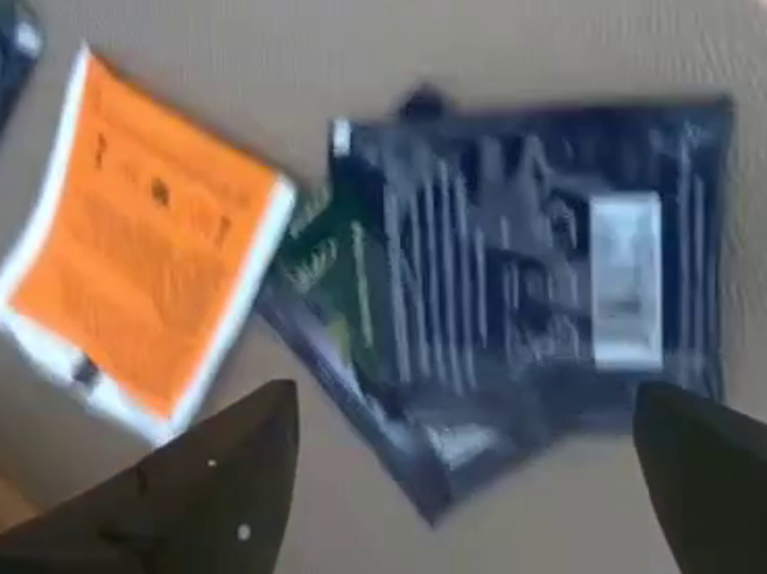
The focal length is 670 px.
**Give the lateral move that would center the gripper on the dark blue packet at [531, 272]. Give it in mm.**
Something like 13 mm right.

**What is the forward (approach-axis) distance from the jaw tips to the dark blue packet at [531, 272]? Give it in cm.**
Roughly 2.6 cm.

